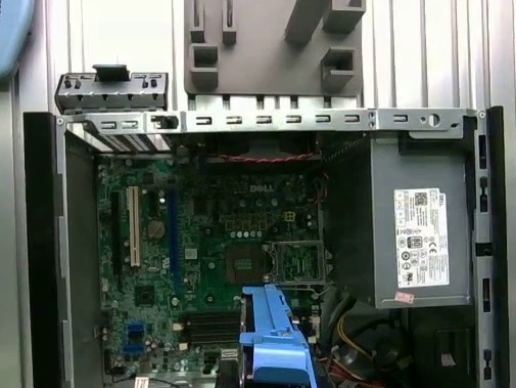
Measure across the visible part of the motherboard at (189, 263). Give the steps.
Real span ~ 24.5 cm
Endpoints: (100, 265), (326, 262)
Span in pixels = sqrt((326 - 100)**2 + (265 - 262)**2) = 226 px
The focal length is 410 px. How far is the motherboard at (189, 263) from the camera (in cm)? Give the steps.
Distance from the camera = focal length * real span / span in pixels = 410 * 24.5 / 226 = 44.4 cm
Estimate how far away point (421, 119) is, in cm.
30.5
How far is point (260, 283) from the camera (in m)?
0.450
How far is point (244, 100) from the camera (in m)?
0.466
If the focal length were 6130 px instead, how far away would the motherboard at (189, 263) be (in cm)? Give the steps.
Distance from the camera = focal length * real span / span in pixels = 6130 * 24.5 / 226 = 664.5 cm
